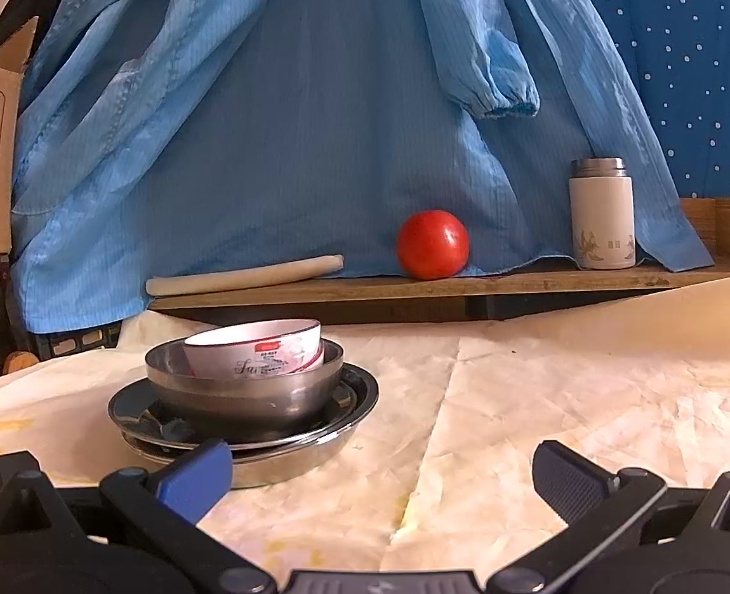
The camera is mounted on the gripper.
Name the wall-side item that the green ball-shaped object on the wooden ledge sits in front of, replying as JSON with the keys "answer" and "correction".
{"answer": "a blue cloth", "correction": "The round object on the ledge is red, not green."}
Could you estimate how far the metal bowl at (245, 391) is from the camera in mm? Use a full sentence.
The picture puts the metal bowl at (245, 391) at a depth of 243 millimetres.
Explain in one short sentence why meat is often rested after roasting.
Resting lets the juices settle back through the meat, so less runs out when it's cut.
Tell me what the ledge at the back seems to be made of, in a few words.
Wood, by the look of it.
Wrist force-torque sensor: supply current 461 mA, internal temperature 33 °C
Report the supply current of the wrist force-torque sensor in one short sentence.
The wrist force-torque sensor's supply current is 461 mA.
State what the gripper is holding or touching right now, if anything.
The gripper's jaws are open and it isn't holding anything.
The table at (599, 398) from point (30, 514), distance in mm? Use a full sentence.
The 3D distance between the table at (599, 398) and point (30, 514) comes to 320 millimetres.
